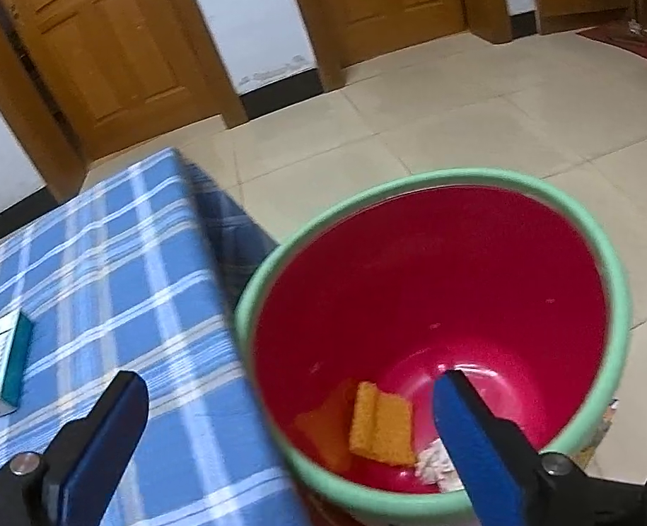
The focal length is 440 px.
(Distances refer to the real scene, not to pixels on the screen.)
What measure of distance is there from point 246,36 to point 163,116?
2.012 feet

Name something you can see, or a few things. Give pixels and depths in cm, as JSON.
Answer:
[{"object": "white crumpled paper", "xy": [435, 466], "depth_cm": 36.8}, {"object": "orange sponge", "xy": [382, 424], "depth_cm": 41.3}]

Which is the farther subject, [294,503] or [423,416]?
[423,416]

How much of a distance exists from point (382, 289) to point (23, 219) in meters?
2.05

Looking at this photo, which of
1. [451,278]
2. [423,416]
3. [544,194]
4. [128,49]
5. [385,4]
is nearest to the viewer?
[544,194]

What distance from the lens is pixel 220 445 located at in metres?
0.19

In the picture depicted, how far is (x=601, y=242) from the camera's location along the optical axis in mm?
213

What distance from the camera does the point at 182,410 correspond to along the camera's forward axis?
0.21m

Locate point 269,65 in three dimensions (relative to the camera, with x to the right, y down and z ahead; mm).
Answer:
(-211, -806, 1633)

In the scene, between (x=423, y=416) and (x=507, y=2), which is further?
(x=507, y=2)

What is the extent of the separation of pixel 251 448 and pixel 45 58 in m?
2.16

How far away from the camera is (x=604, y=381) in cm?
17.3

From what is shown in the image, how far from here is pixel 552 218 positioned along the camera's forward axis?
10.20 inches

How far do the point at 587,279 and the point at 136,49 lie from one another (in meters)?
1.97

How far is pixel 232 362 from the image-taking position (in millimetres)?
221

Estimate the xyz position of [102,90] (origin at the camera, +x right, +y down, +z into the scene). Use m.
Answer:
(-1.034, -0.822, 1.749)

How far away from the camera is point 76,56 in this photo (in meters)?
1.61

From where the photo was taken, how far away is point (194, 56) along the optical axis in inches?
66.64
